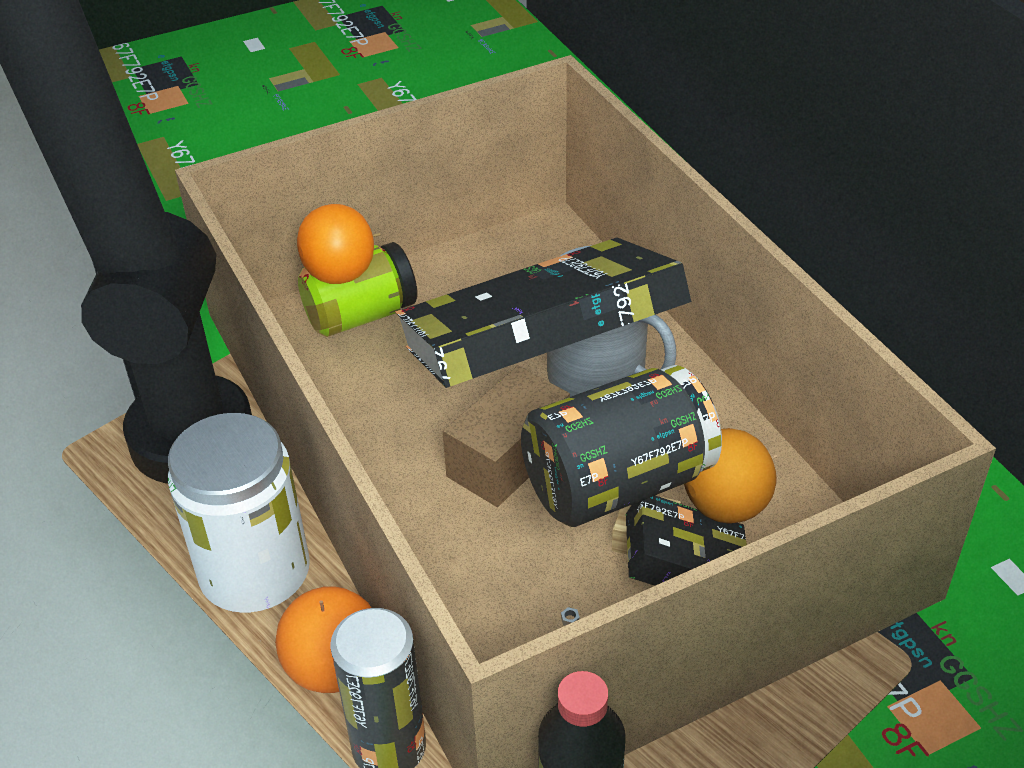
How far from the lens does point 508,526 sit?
1081mm

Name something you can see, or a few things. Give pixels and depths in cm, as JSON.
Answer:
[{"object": "can", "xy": [379, 689], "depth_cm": 84.3}]

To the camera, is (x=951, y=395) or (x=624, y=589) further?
(x=951, y=395)

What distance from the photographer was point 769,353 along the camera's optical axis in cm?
111.9

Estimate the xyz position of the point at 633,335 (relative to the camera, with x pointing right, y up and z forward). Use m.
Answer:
(0.104, 0.042, 1.135)

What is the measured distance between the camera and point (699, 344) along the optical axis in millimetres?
1231

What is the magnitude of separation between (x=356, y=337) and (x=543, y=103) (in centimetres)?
29.7

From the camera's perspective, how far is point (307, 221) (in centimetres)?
116.8

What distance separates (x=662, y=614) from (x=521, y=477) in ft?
0.966

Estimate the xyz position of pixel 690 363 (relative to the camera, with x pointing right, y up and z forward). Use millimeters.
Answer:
(164, 19, 1216)

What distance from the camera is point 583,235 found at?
1358 mm

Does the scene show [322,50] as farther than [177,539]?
Yes

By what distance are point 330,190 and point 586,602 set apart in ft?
1.560

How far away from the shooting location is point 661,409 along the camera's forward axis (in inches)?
36.46

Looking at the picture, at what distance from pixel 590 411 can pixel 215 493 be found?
27.0cm

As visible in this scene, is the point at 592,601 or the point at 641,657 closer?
the point at 641,657

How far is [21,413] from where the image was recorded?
2.158 metres

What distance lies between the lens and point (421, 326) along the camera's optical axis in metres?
1.017
